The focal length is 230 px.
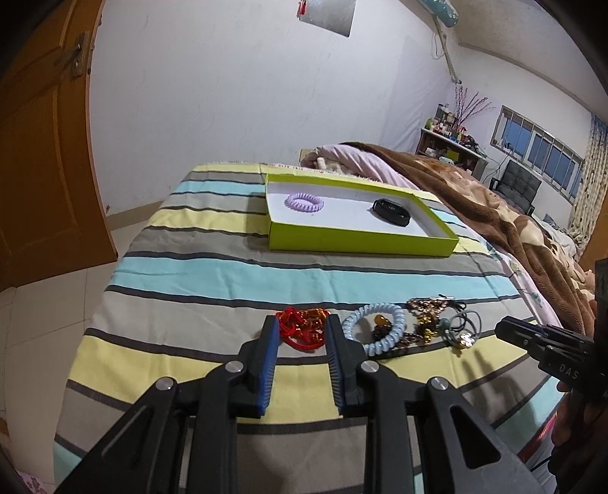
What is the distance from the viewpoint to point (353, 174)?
28.15 inches

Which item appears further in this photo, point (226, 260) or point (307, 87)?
point (307, 87)

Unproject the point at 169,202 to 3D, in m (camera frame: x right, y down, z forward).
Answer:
(-0.193, -0.086, 0.298)

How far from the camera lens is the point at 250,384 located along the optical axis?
2.82 inches

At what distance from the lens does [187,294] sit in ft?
0.614

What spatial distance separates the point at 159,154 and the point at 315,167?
0.827m

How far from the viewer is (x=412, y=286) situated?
0.248m

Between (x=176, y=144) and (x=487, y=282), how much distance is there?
52.71 inches

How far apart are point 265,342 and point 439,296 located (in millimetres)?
233

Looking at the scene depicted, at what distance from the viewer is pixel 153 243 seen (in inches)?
8.89

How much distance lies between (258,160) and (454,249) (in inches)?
49.83

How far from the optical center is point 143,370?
126 millimetres

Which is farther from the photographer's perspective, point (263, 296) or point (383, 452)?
point (263, 296)

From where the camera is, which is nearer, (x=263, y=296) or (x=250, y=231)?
(x=263, y=296)

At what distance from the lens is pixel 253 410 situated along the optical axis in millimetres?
64

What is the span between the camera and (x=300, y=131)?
1342mm

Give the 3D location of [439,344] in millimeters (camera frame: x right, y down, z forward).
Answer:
(136, 81, 189)
